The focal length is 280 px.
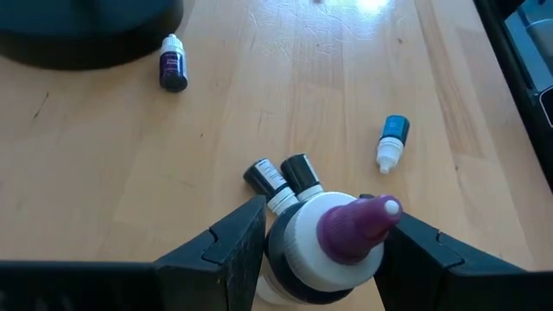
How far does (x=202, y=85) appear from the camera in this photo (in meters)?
0.212

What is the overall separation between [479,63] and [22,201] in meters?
0.413

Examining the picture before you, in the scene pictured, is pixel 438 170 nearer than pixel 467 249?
No

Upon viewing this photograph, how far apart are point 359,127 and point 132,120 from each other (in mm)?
167

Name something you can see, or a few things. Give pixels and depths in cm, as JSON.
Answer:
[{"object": "white shoulder", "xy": [306, 245], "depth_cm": 7.5}, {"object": "taller food coloring bottle", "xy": [333, 246], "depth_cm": 7.1}]

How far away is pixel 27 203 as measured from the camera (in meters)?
0.151

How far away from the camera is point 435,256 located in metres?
0.060

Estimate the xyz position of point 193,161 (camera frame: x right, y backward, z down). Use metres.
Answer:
(-0.055, -0.182, 0.002)

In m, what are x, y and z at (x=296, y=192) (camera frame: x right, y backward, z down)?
(0.011, -0.173, 0.021)

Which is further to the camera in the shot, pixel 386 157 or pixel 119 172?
pixel 386 157

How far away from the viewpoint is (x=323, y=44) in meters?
0.265

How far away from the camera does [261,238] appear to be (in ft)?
0.307

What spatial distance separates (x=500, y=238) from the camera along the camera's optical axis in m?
0.205

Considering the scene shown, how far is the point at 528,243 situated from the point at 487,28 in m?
0.277

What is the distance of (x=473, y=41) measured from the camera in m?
0.325

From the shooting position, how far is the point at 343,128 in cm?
22.2

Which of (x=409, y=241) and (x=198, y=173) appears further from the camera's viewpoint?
(x=198, y=173)

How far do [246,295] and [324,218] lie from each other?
0.031m
